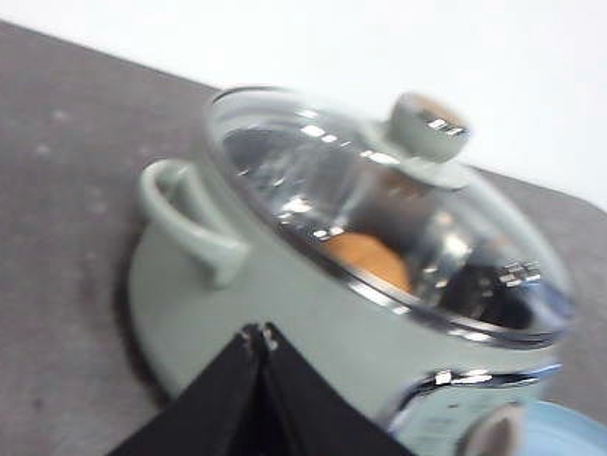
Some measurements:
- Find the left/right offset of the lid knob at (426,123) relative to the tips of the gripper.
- 8.8 cm to the right
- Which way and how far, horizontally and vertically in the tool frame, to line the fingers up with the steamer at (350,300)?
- 4.0 cm to the right / 6.5 cm down
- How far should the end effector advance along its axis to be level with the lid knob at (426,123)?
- ~22.8 cm
